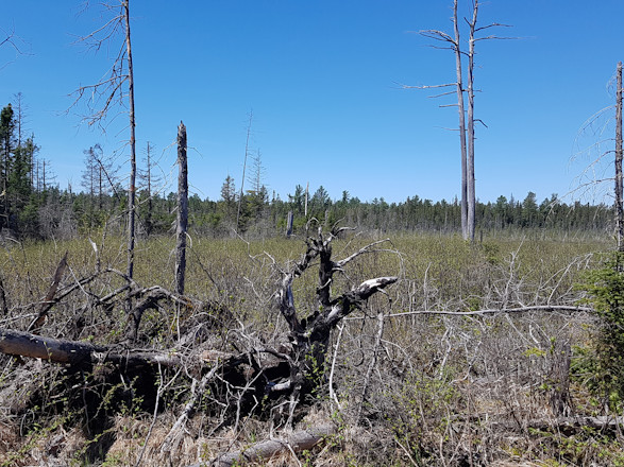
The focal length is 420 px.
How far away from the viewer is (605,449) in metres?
2.95

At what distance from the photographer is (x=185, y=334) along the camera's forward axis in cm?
409

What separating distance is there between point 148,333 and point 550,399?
11.8ft

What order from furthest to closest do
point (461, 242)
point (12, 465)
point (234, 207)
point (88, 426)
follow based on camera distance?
point (234, 207) → point (461, 242) → point (88, 426) → point (12, 465)

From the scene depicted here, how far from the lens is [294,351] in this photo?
3685 mm

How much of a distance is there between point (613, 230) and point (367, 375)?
4.79 m

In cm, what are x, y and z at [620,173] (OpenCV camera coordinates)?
(388, -76, 575)

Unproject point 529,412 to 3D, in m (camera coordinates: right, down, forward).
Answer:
(1.64, 1.36, 3.37)

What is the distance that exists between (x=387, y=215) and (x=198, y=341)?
37173 millimetres

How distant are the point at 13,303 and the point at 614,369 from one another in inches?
235

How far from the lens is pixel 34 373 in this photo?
3393 millimetres

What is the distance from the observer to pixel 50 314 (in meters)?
4.11

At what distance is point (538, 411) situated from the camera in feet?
11.3

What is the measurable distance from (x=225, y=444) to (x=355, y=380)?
3.73 ft

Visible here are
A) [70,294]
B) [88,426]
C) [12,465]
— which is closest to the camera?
[12,465]

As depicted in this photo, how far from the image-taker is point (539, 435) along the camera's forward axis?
3.19 metres

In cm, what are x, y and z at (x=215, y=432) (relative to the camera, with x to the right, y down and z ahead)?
(-81, 166, 346)

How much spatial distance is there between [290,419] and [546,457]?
177cm

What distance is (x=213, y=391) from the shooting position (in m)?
3.83

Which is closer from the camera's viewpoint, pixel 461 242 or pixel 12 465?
pixel 12 465

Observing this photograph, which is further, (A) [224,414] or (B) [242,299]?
(B) [242,299]

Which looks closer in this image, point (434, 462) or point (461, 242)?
point (434, 462)

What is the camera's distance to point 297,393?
3.60m
